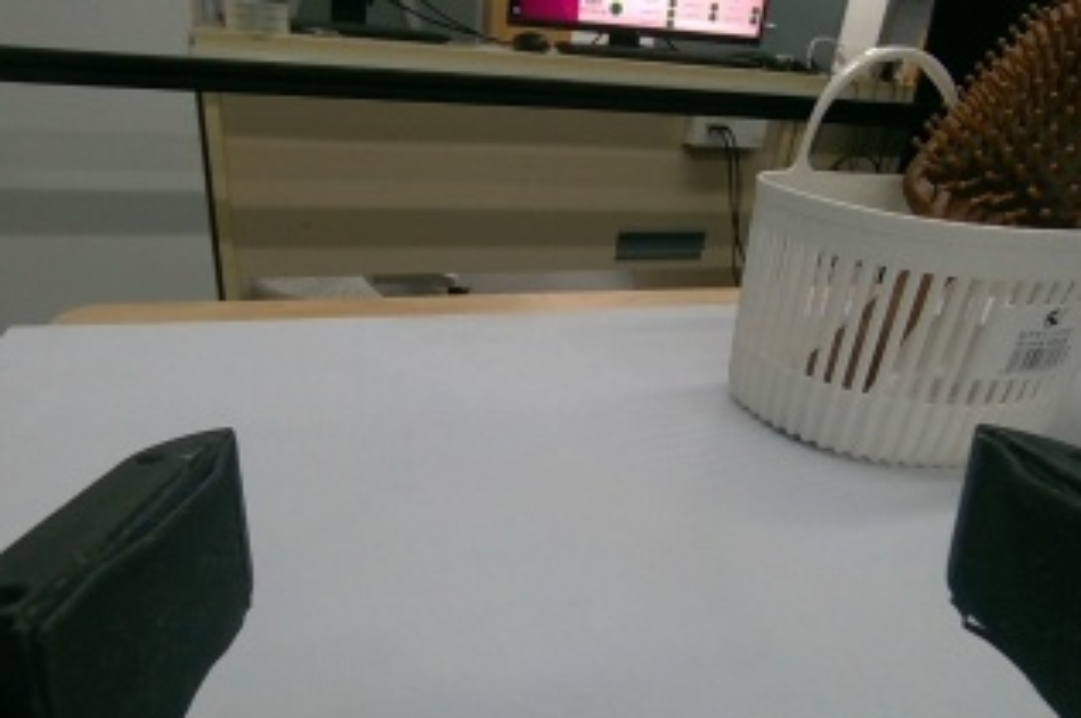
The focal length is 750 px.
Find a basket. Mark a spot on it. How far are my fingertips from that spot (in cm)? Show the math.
Where the fingertips would meet: pixel (580, 460), depth ≈ 11.4 cm
Basket: pixel (887, 343), depth ≈ 28.2 cm
Ahead = object depth - fingertip depth = 28.2 - 11.4 = 16.8 cm
Right of the fingertips ≈ 13.1 cm
Down from the fingertips ≈ -3.3 cm
Distance = sqrt(ahead^2 + right^2 + down^2) = sqrt(16.8^2 + 13.1^2 + (-3.3)^2) = 21.6 cm
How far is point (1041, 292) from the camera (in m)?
0.267
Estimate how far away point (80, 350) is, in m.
0.354
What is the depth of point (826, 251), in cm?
28.4
